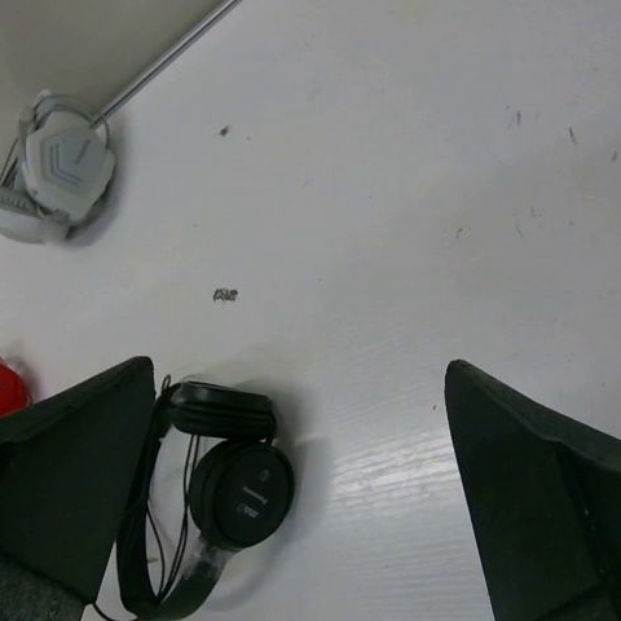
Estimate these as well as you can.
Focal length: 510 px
[request] In a coordinate system for this image where y increases upward, would the white headphones get a higher y value than the earcup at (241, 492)?
[A] yes
[B] no
[reply] [A] yes
[request] Flicking between left and right images of a stereo camera here, which would appear to jump more: the white headphones or the earcup?
[A] the earcup
[B] the white headphones
[reply] [A] the earcup
[request] Measuring horizontal pixel position from the image's left edge, is the earcup farther from that edge than the white headphones?
[A] yes
[B] no
[reply] [A] yes
[request] Does dragging the white headphones rightward take it away from the middle of the image?
[A] yes
[B] no
[reply] [B] no
[request] Viewed upside down, would the white headphones look lower in the photo than the earcup?
[A] no
[B] yes
[reply] [B] yes
